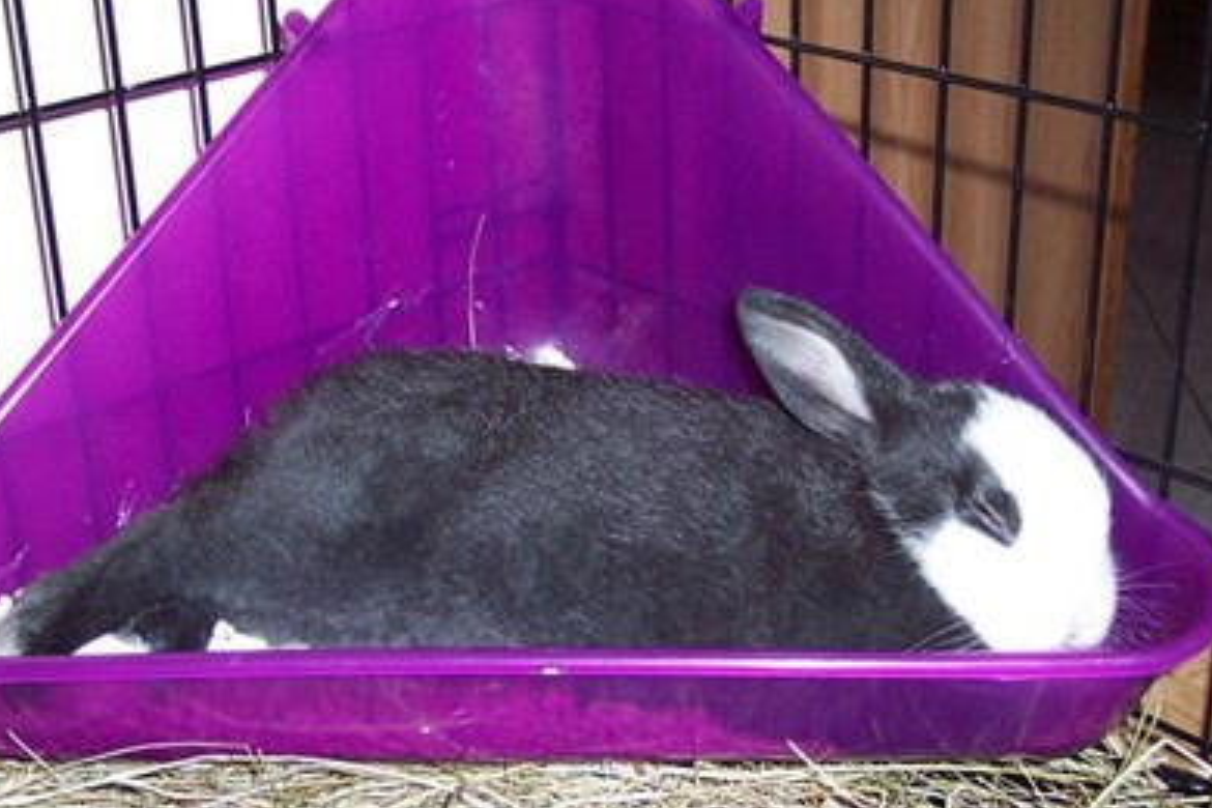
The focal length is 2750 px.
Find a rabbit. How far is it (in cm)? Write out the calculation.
Pixel: (619, 514)
Endpoints: (23, 598), (1104, 495)
Span in pixels = √((1104 − 23)² + (598 − 495)²) = 1086 px
Physical span ≈ 33.0 cm
Distance from the camera = focal length × physical span ÷ span in pixels = 2750 × 33.0 ÷ 1086 = 83.6 cm
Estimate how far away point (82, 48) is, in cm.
94.6
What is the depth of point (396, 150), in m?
0.988
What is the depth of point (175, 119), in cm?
98.4
